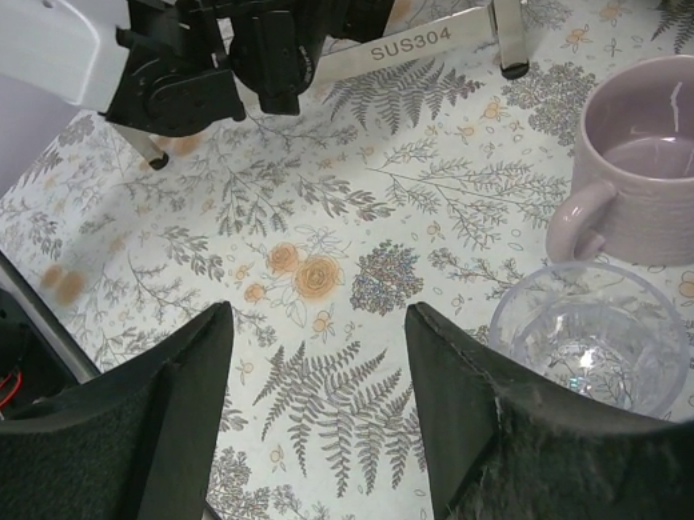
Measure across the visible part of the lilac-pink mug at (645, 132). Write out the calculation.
Actual size ≈ 12.0 cm
Opposite edges: (645, 62), (645, 263)
Size in the image = 263 − 62 = 201 px
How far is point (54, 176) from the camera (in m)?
0.674
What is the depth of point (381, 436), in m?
0.346
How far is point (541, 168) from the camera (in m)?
0.393
